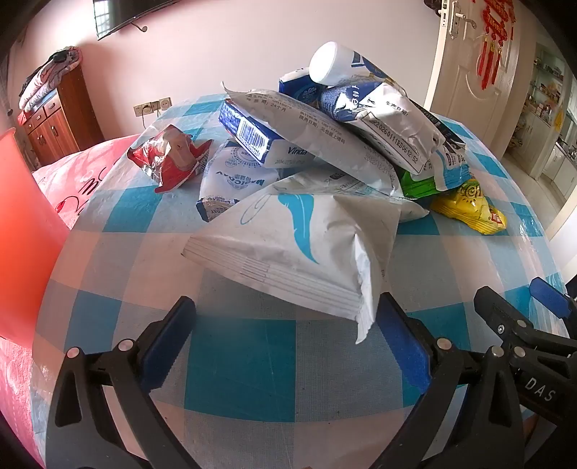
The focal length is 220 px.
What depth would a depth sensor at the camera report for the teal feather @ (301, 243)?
about 0.08 meters

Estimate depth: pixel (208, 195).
about 0.13 meters

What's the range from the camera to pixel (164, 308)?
about 0.11 meters

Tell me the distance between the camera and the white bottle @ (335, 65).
about 0.11 meters

